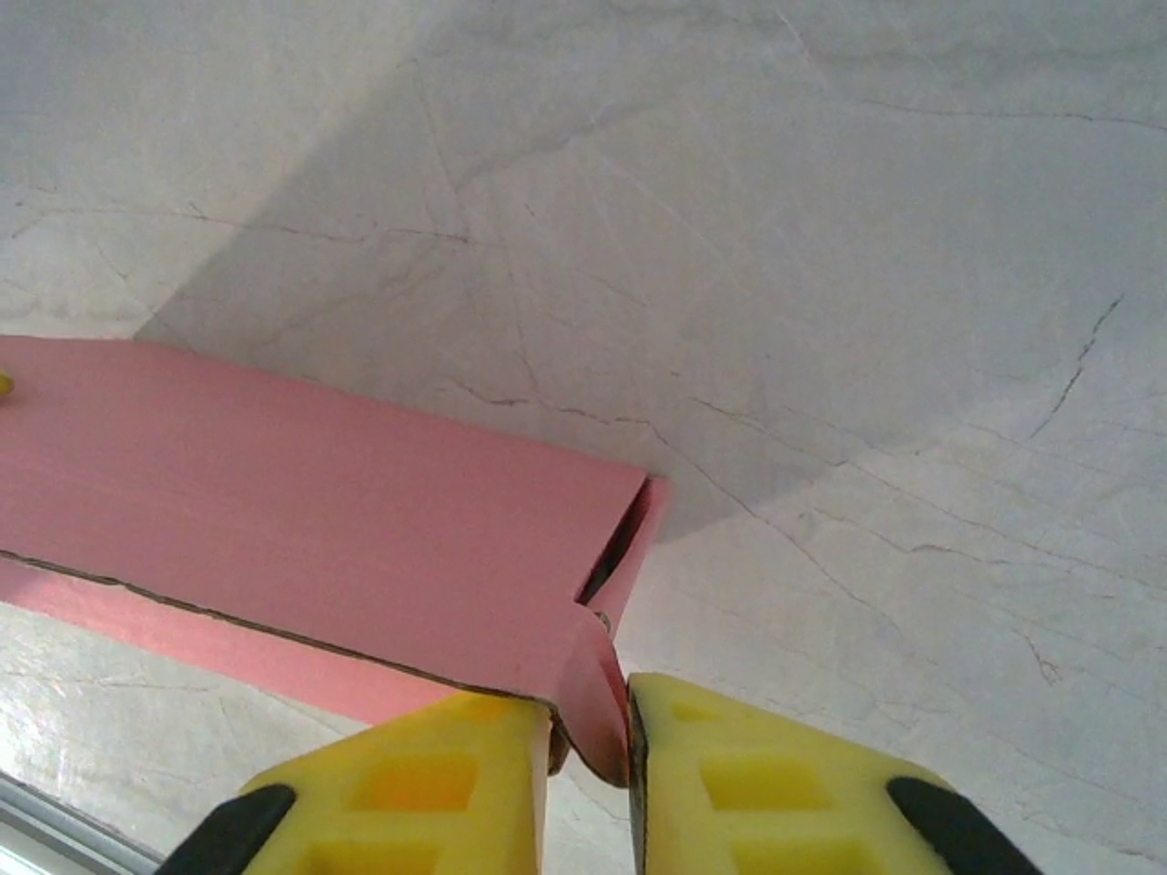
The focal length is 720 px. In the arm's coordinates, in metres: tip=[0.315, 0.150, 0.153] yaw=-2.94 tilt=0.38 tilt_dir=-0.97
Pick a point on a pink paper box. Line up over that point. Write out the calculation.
Pink paper box: at (310, 527)
Where the gripper would land: (650, 504)
Offset right in the image ≈ -0.053 m
Offset up in the image ≈ 0.017 m, ignoring height (the point only appears below the landing spot because of the viewpoint)
Image right, in the arm's axes = (cos(yaw), sin(yaw)) = (cos(-2.94), sin(-2.94)) = (-0.980, -0.200)
Image up, in the arm's axes = (-sin(yaw), cos(yaw)) = (0.200, -0.980)
Move = offset right · image right + offset up · image up = -0.053 · (-0.980, -0.200) + 0.017 · (0.200, -0.980) = (0.055, -0.006) m
Target = tip + move = (0.315, 0.150) + (0.055, -0.006) = (0.370, 0.144) m
Distance to move = √(0.055² + (-0.006)²) = 0.055 m
Lined up before moving (within 0.02 m)? 0.055 ≥ 0.02, so no
